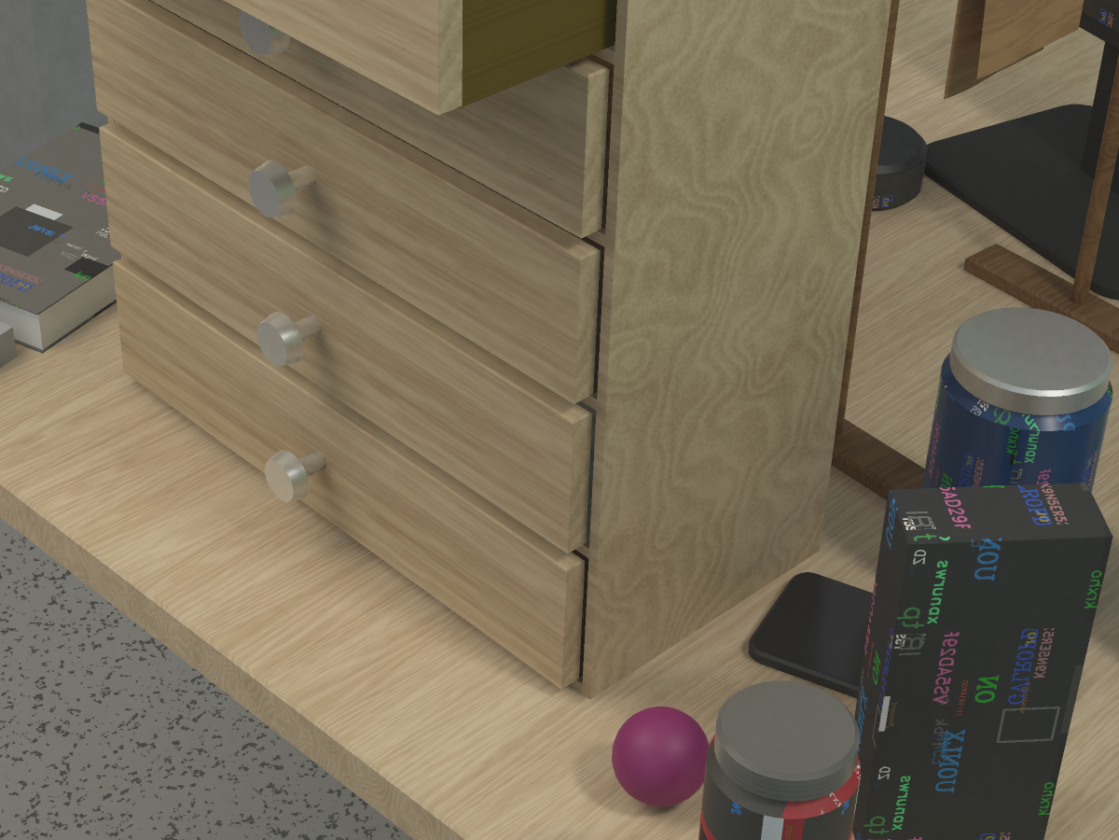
Q1. Does the camera see the ball at pixel (660, 756) from a shorter distance than the jar at pixel (781, 766)?
A1. no

Q2. What's the length of the vector from the jar at pixel (781, 766) to the ball at pixel (660, 756)? Reply in plain English.
A2. My estimate is 0.159m.

Q3. Can you see whether the point at (696, 556) or the box at pixel (974, 658) is farther from the camera? Reply in plain English.
A3. The point at (696, 556), I'd say.

Q4. In this image, which is closer: the point at (1112, 451) or the point at (1091, 446)? Reply in plain English.
A4. It's the point at (1091, 446).

Q5. Distance from the point at (1091, 446) to the box at pixel (974, 658)? Reply in plain English.
A5. About 0.185m.

Q6. What is the depth value of the point at (640, 691)? Reply in plain English.
A6. Close to 1.088m.

Q7. Which is nearer to us in this shot, the point at (558, 219) or the point at (111, 201)? Reply in plain English.
A7. The point at (558, 219), it seems.

Q8. How far away from the viewer does the point at (675, 675) sit? Reply in plain English.
A8. 1.098m, roughly.

